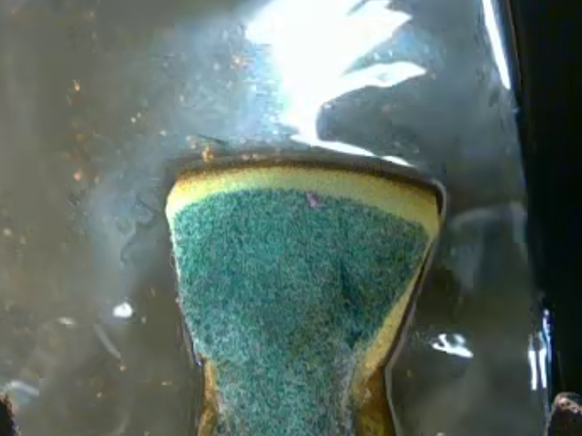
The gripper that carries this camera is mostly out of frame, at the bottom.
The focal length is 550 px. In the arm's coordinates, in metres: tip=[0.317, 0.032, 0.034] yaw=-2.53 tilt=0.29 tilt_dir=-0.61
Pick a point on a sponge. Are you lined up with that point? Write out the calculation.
Sponge: pixel (301, 324)
Going straight down, the gripper lands at: (280, 408)
Offset right in the image ≈ 0.003 m
Offset up in the image ≈ 0.015 m
Image right, in the arm's axes = (cos(yaw), sin(yaw)) = (cos(-2.53), sin(-2.53)) = (-0.819, -0.574)
Image up, in the arm's axes = (-sin(yaw), cos(yaw)) = (0.574, -0.819)
Move = offset right × image right + offset up × image up = 0.003 × (-0.819, -0.574) + 0.015 × (0.574, -0.819) = (0.006, -0.014) m
New position = tip + move = (0.317, 0.032) + (0.006, -0.014) = (0.323, 0.018) m
Length of the move = √(0.006² + (-0.014)²) = 0.015 m
Lined up (within 0.02 m)? 0.015 < 0.02, so yes
